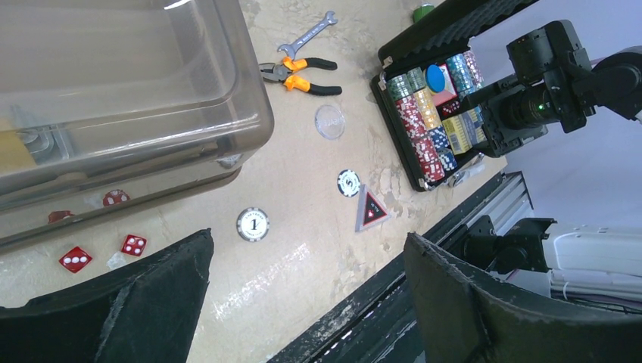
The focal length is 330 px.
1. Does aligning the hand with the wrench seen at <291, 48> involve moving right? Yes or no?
no
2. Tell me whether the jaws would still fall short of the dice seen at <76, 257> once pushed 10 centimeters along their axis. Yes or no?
no
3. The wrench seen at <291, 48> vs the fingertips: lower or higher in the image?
higher
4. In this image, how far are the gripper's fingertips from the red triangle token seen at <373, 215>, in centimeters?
35.4 centimeters
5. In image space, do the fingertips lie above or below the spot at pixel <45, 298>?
above
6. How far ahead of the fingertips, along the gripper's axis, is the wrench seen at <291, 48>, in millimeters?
359 millimeters
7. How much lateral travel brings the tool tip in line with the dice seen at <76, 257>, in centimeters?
20.5 centimeters left
